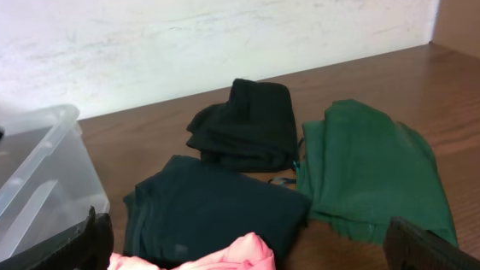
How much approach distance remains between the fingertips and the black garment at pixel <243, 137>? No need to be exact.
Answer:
Around 24 cm.
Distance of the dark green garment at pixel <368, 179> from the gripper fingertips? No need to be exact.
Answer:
Around 20 cm.
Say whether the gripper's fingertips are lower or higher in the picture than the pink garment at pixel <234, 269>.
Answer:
Higher.
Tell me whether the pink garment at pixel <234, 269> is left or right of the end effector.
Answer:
Left.
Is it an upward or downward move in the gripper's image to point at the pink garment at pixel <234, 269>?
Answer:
Down.
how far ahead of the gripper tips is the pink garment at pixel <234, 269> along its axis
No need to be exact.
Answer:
Around 7 cm.
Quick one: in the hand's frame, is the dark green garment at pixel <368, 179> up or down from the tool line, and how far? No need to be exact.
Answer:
Down by 8 cm.
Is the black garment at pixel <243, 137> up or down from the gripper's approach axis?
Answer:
Down.
